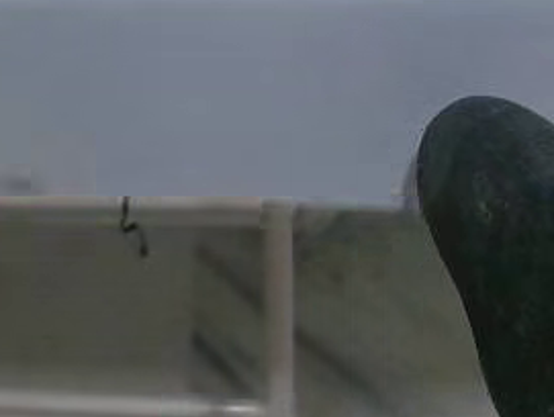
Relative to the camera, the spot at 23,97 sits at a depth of 4.6 in.
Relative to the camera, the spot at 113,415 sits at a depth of 34.9 in.
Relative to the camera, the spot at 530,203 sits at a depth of 3.2 in.
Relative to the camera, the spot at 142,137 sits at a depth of 4.7 in.
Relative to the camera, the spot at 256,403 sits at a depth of 35.3 in.
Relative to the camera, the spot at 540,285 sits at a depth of 3.1 in.
